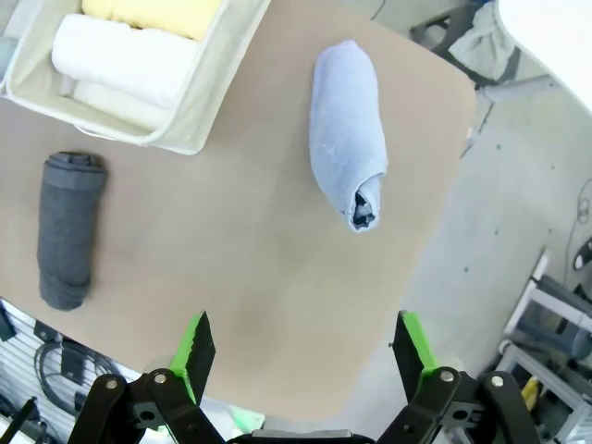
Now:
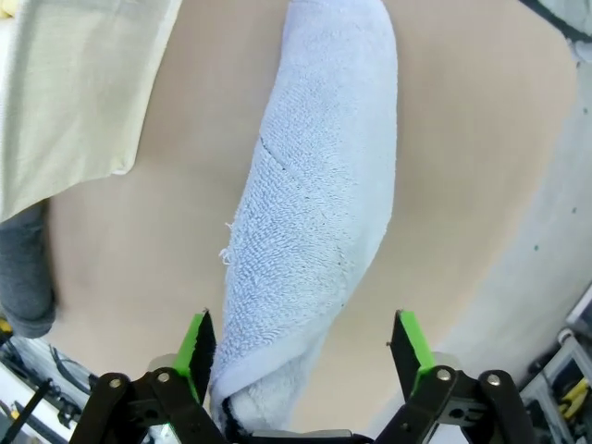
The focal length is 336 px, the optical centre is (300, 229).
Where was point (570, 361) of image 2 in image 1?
[515, 365]
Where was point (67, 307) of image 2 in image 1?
[100, 283]
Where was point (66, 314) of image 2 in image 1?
[97, 291]
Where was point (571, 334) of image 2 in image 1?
[510, 343]
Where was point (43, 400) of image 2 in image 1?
[20, 430]
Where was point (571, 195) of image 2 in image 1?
[492, 219]
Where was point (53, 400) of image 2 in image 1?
[33, 424]
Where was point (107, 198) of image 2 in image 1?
[171, 174]
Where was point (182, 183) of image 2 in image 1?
[238, 162]
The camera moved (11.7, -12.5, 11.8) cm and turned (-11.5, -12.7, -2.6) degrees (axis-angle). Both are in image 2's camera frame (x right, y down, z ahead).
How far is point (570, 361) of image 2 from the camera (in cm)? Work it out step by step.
Same point in image 1: (515, 365)
Lens distortion: too large to triangulate
Depth by eye ≈ 114.9 cm
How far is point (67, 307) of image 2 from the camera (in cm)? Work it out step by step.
Same point in image 1: (100, 283)
Lens distortion: too large to triangulate
Depth by eye ≈ 35.9 cm
